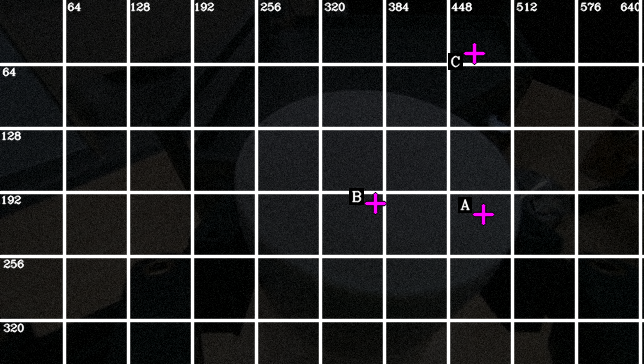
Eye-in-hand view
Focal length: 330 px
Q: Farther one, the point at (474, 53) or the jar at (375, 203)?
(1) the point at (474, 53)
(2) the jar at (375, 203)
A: (1) the point at (474, 53)
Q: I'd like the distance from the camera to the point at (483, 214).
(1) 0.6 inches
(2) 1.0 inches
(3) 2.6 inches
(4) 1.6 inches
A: (3) 2.6 inches
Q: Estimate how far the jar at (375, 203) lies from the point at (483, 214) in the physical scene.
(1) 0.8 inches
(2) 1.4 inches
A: (1) 0.8 inches
